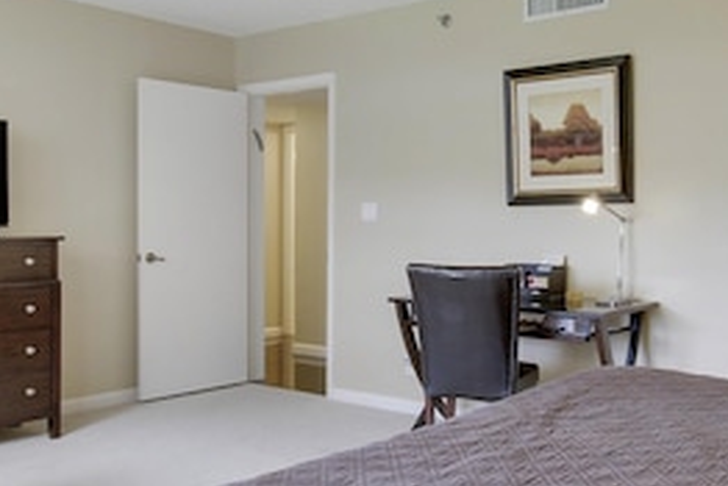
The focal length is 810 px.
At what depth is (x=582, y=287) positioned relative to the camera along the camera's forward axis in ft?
13.4

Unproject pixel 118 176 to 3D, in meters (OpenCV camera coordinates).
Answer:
(-1.48, -0.41, 5.20)

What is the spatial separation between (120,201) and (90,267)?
452 mm

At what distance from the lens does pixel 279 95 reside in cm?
617

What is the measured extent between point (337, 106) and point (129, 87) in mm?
1293

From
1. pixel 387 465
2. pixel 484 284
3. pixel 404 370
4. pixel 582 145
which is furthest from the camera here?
pixel 404 370

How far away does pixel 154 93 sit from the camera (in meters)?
5.24

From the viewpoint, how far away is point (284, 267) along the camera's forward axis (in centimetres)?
763

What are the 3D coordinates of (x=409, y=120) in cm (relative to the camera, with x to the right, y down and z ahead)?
(30, -73, 484)

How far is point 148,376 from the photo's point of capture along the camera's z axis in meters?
5.24

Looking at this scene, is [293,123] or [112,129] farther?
[293,123]

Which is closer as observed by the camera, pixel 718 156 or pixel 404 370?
pixel 718 156

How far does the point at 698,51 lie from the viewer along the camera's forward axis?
368 cm

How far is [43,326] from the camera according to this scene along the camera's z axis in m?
4.34

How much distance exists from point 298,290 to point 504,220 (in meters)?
3.42

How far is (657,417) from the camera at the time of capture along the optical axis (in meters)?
1.81

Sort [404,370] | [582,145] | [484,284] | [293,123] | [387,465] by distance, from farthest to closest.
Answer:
[293,123], [404,370], [582,145], [484,284], [387,465]

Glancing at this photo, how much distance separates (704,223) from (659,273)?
0.33 m

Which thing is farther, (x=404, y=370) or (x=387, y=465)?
(x=404, y=370)

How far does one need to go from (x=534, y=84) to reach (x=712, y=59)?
37.3 inches

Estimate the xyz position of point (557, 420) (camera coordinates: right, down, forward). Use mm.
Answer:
(452, 410, 1829)

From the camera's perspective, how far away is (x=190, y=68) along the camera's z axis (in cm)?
559

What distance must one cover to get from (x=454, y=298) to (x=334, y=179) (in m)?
2.00
